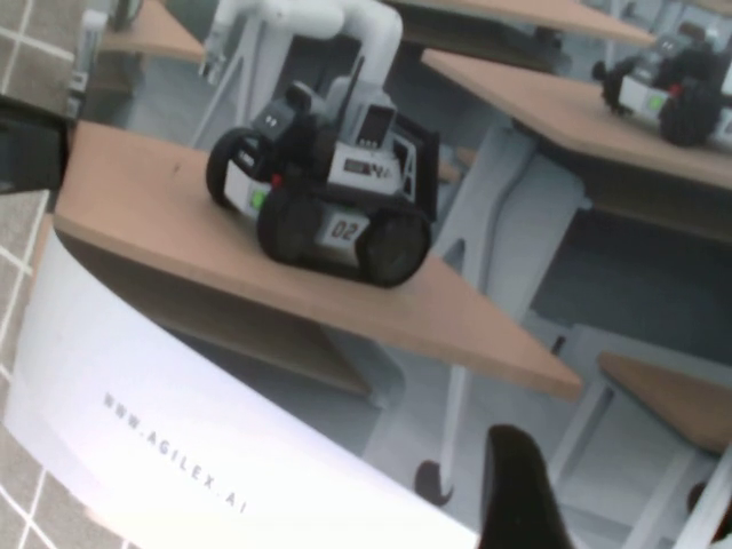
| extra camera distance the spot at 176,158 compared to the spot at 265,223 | 25 mm |
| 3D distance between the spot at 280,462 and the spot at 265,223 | 56 mm |
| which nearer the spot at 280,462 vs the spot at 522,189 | The spot at 522,189 |
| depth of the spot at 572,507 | 138 mm |
